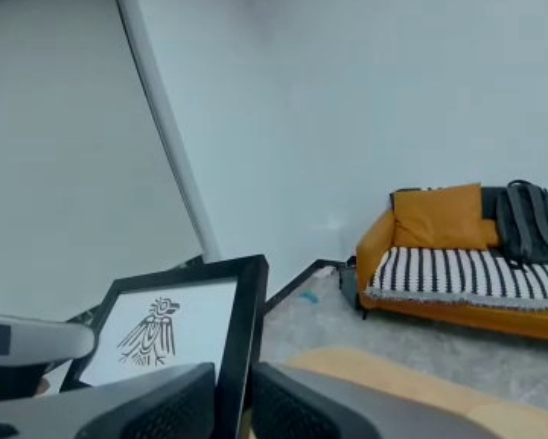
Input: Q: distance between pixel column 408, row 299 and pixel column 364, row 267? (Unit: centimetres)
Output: 27 cm
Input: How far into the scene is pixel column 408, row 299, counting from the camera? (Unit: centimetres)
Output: 102 cm
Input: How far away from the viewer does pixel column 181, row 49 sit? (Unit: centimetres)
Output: 117 cm
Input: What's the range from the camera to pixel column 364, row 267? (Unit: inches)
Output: 45 in
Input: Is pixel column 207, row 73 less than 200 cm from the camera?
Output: Yes
